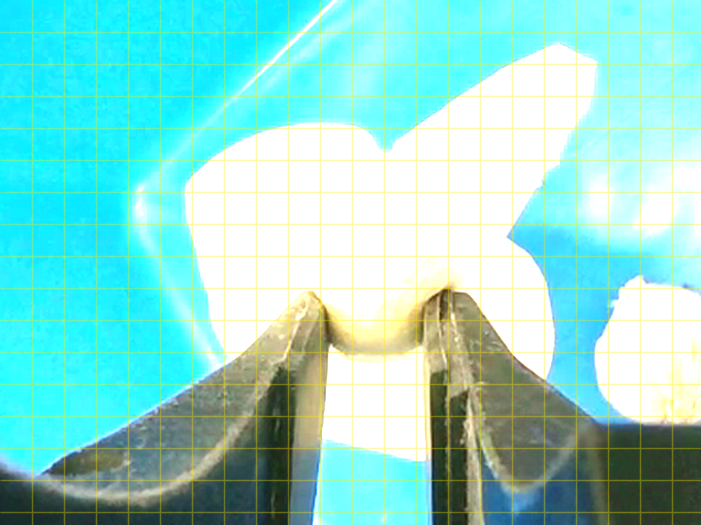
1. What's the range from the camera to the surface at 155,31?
Approx. 0.32 meters
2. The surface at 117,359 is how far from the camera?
Approx. 0.34 meters
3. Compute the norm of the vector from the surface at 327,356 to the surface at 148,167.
Approx. 0.26 meters
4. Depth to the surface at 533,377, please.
Approx. 0.10 meters
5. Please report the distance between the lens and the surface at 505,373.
Approx. 0.10 meters
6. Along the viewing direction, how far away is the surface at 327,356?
Approx. 0.15 meters
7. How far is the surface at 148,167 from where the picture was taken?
Approx. 0.38 meters
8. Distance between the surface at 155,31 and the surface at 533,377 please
Approx. 0.26 meters
